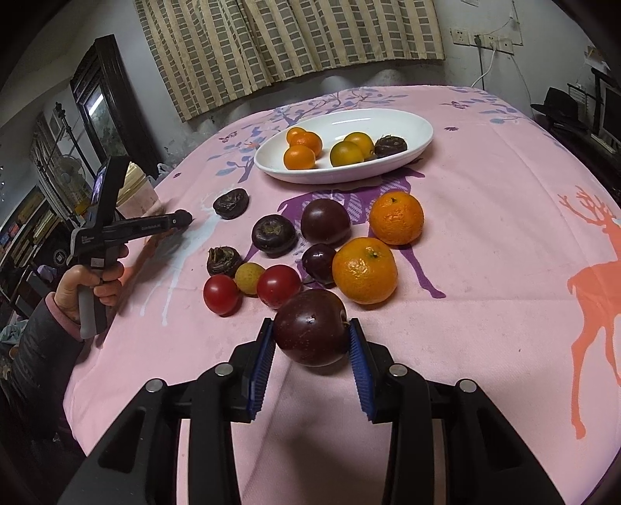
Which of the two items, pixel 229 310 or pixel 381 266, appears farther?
pixel 229 310

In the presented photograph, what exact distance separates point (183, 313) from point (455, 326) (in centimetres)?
22.1

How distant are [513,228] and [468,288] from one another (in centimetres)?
8.5

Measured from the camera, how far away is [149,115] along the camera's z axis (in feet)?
3.740

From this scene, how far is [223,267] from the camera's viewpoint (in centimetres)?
20.4

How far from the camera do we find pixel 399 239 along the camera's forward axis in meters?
0.170

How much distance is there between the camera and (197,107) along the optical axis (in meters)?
1.005

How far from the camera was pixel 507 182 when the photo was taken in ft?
0.603

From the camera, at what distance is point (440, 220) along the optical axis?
7.17 inches

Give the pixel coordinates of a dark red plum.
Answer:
[311, 327]

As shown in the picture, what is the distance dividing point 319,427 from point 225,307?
11.0cm

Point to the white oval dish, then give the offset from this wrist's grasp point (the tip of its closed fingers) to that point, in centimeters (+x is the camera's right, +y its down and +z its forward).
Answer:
[408, 128], offset (14.7, -24.6, 17.4)

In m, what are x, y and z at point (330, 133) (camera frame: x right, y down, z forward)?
(0.032, -0.230, 0.373)

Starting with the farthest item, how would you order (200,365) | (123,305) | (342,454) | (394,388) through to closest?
(123,305) → (200,365) → (342,454) → (394,388)

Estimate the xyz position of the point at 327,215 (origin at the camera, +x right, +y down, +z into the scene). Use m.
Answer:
(0.012, -0.038, 0.182)

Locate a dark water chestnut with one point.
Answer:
(390,146)

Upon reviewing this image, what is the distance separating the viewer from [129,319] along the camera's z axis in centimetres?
21.6

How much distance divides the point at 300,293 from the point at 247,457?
105 mm

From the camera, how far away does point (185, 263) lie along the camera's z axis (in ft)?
0.824

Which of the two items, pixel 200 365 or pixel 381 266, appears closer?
pixel 381 266
